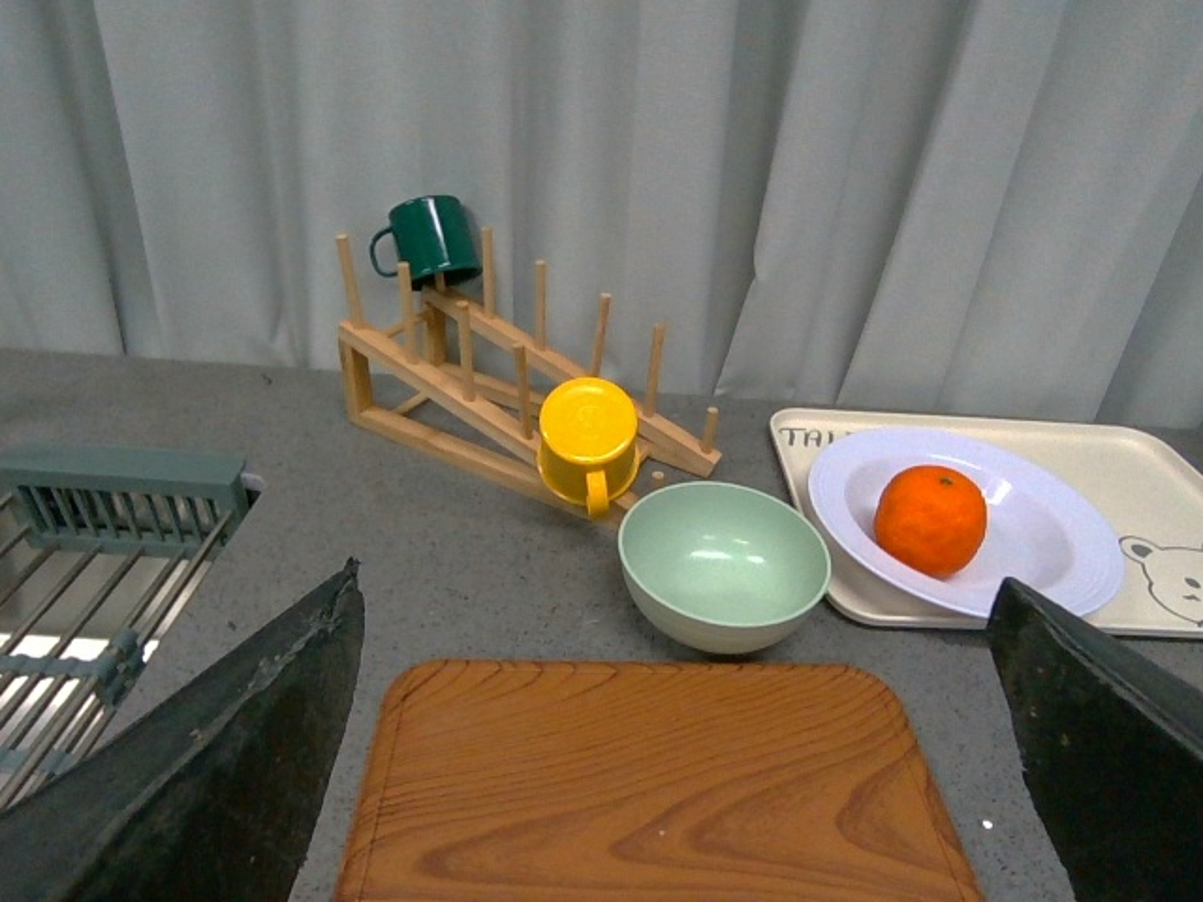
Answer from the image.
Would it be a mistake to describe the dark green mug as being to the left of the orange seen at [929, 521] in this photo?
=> no
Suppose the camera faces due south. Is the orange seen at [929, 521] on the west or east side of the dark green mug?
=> west
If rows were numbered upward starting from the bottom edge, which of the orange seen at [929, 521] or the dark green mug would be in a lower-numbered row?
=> the orange
